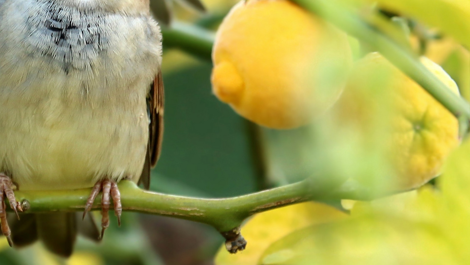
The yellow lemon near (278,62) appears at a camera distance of 319 mm.
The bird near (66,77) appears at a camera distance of 406 mm.
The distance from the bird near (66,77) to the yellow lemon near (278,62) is 103 mm.
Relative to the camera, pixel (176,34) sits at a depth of 424 mm.
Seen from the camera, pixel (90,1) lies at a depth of 430 mm.
